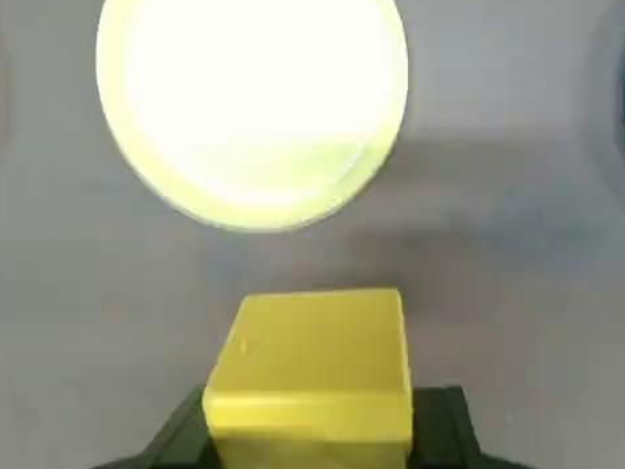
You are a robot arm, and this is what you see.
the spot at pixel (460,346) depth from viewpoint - 13.9 inches
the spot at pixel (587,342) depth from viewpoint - 13.4 inches
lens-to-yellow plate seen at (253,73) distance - 12.5 inches
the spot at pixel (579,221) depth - 12.7 inches
